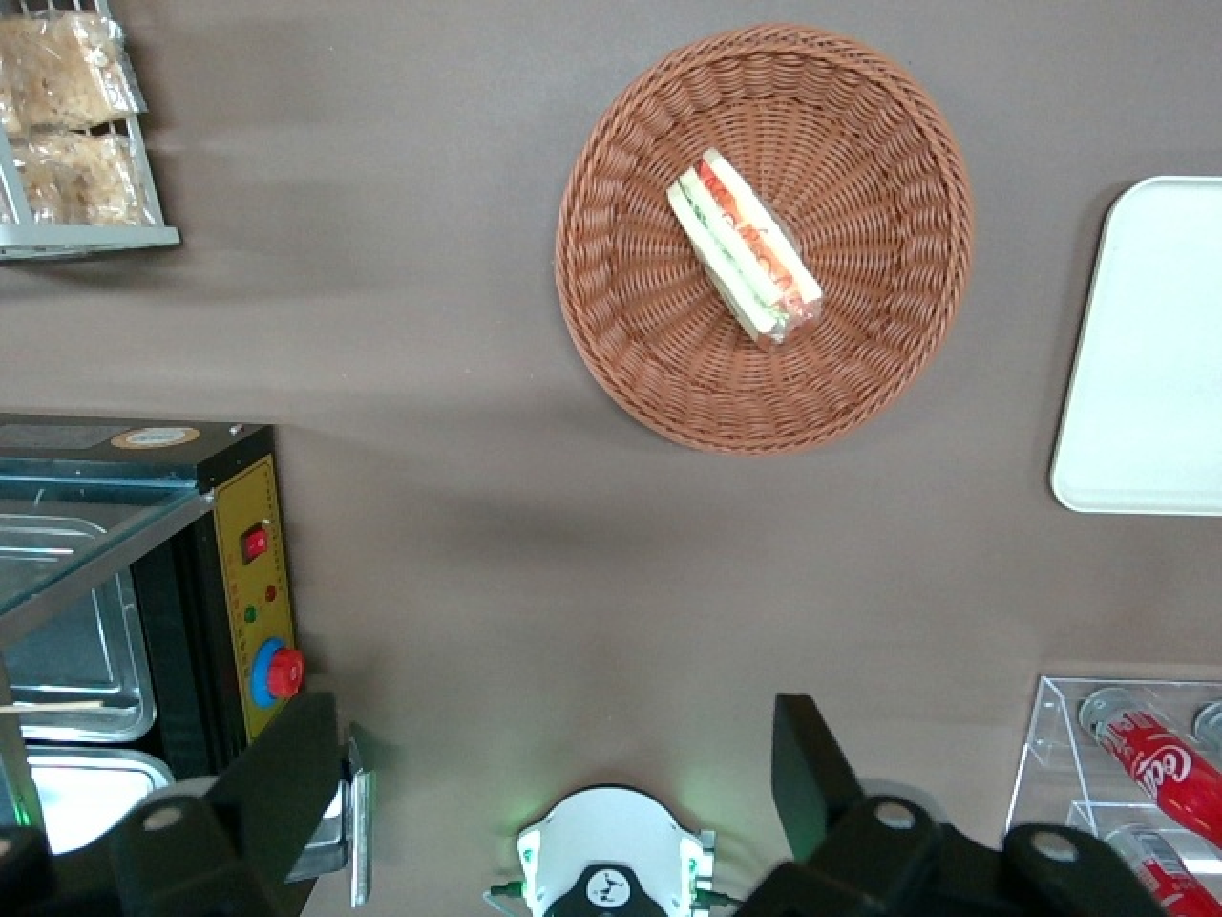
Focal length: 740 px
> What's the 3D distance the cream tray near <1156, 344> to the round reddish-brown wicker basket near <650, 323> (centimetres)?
Looks like 40.3 centimetres.
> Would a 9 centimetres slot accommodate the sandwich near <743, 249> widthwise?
Yep.
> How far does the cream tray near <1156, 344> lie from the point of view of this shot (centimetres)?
58.5 centimetres, roughly.
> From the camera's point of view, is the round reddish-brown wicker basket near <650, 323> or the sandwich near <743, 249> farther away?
It's the round reddish-brown wicker basket.
